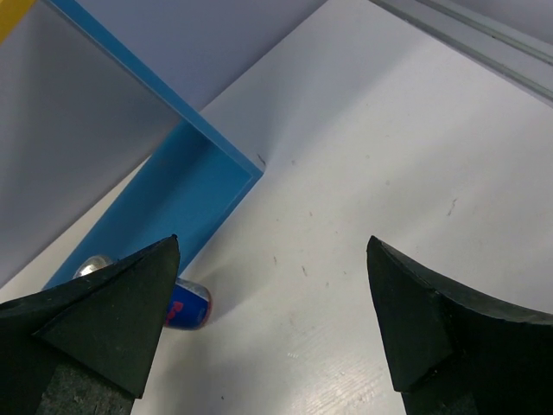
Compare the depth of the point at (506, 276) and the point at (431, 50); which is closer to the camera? the point at (506, 276)
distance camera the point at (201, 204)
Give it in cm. approx. 43.6 centimetres
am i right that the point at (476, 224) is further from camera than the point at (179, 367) no
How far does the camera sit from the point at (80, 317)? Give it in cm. approx. 7.9 centimetres
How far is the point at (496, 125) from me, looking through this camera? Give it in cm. approx. 31.3 centimetres
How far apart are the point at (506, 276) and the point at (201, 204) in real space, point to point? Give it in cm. approx. 33.4 centimetres
